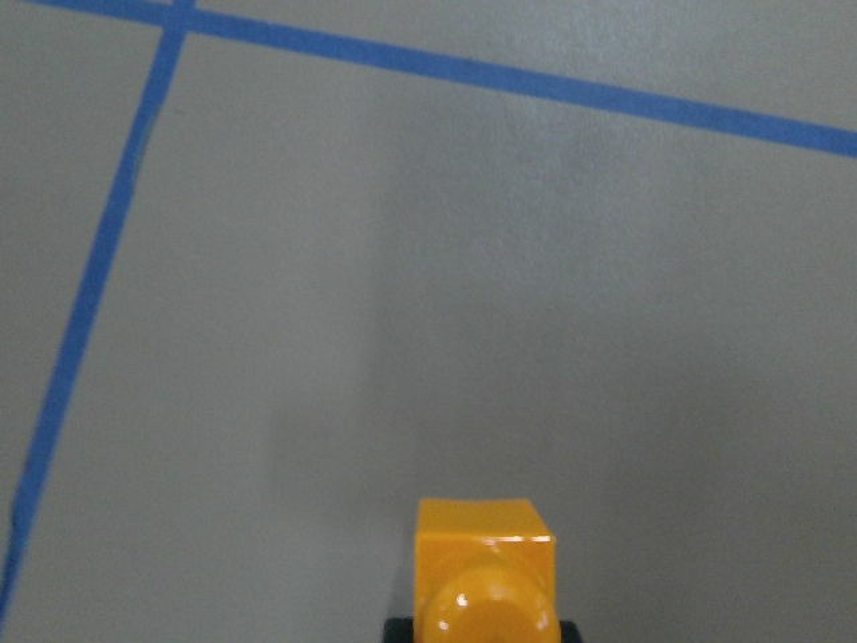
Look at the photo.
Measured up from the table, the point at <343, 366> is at 0.0 centimeters.
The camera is 21.9 centimeters above the table.
